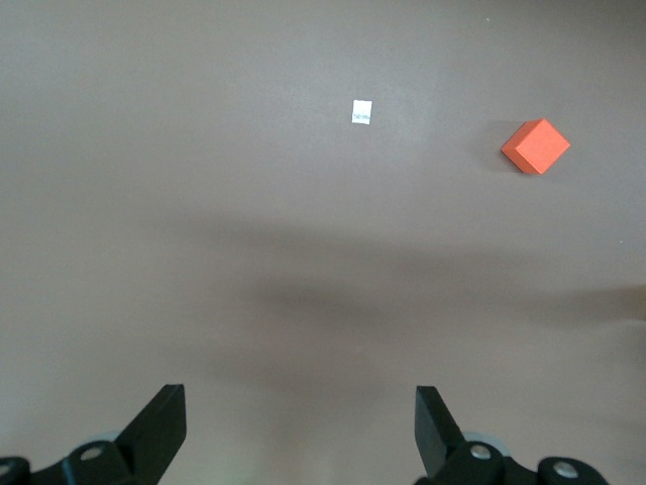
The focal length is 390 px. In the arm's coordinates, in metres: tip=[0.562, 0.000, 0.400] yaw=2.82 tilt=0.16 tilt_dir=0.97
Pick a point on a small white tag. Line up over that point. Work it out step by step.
Small white tag: at (362, 112)
Spot straight below the gripper: (331, 221)
Offset right in the image: about 0.045 m
Offset up in the image: about 0.149 m
Image right, in the arm's axes = (cos(yaw), sin(yaw)) = (cos(2.82), sin(2.82)) = (-0.949, 0.316)
Image up, in the arm's axes = (-sin(yaw), cos(yaw)) = (-0.316, -0.949)
Move = offset right * image right + offset up * image up = 0.045 * (-0.949, 0.316) + 0.149 * (-0.316, -0.949) = (-0.090, -0.127) m
New position = tip + move = (0.562, 0.000) + (-0.090, -0.127) = (0.472, -0.127) m
Length of the move = sqrt((-0.090)^2 + (-0.127)^2) = 0.156 m
Lined up to begin with (within 0.02 m)? 0.156 >= 0.02, so no
